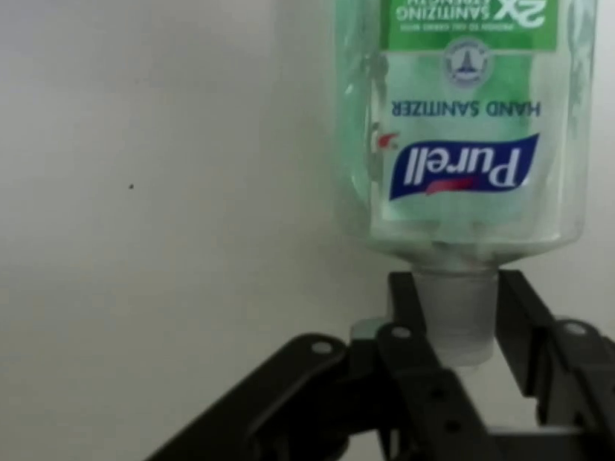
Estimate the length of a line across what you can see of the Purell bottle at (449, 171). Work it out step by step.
Physical size: about 6.5 cm
Edge pixels: (341, 171), (586, 171)
Size in pixels = 586 - 341 = 245 px
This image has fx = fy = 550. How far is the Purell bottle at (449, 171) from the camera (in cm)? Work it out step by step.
Distance = focal length * physical size / size in pixels = 550 * 6.5 / 245 = 14.6 cm
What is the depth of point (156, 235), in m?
0.198
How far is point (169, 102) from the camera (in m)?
0.191
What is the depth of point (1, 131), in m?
0.196
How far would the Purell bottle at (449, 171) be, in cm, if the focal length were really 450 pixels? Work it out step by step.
Distance = focal length * physical size / size in pixels = 450 * 6.5 / 245 = 11.9 cm
